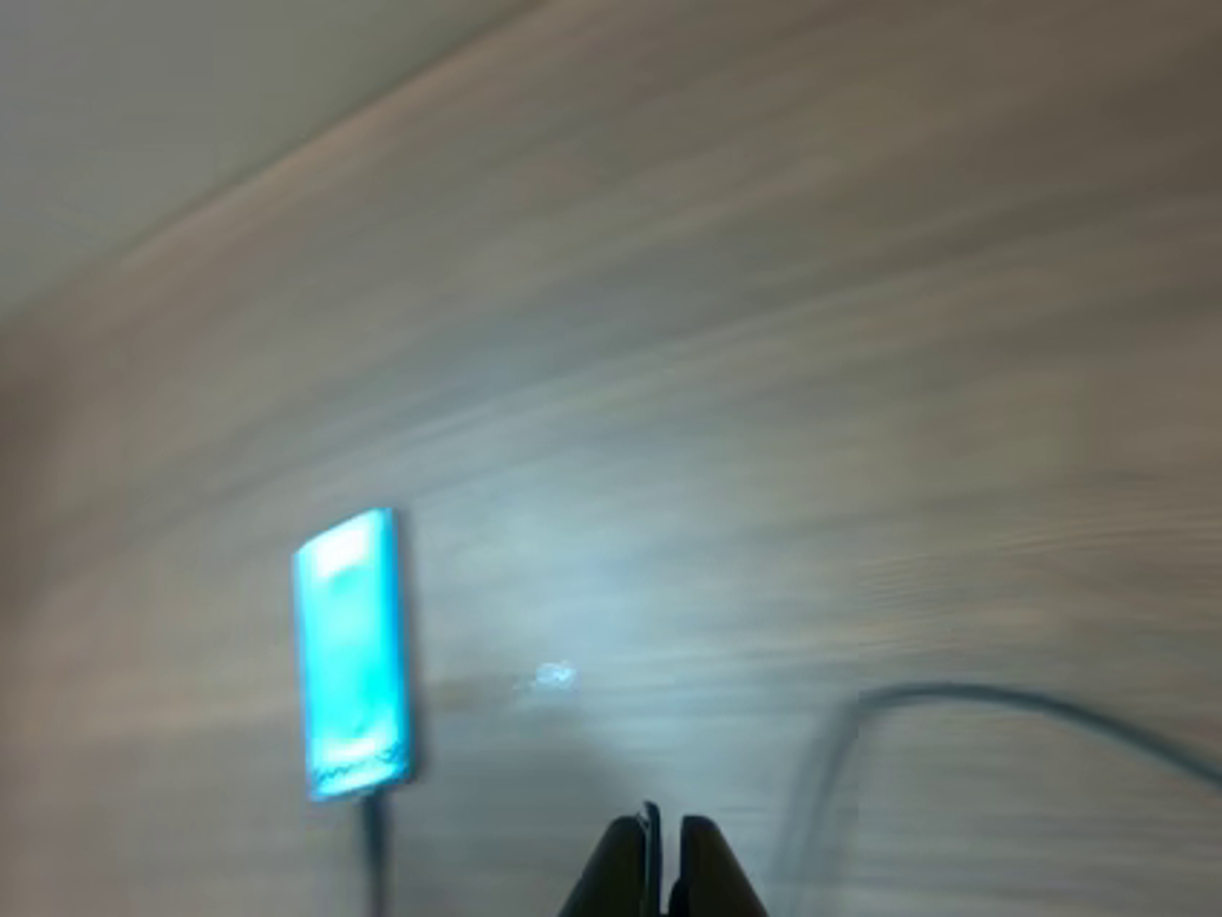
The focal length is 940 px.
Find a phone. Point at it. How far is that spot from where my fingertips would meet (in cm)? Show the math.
Where the fingertips would meet: pixel (663, 859), depth ≈ 9.5 cm
Phone: pixel (344, 572), depth ≈ 51.2 cm
Forward = object depth - fingertip depth = 51.2 - 9.5 = 41.7 cm
Right of the fingertips ≈ -17.6 cm
Down from the fingertips ≈ -0.4 cm
Distance = sqrt(forward^2 + right^2 + down^2) = sqrt(41.7^2 + (-17.6)^2 + (-0.4)^2) = 45.3 cm
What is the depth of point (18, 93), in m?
0.572
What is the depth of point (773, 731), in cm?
36.7
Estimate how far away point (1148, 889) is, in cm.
29.1
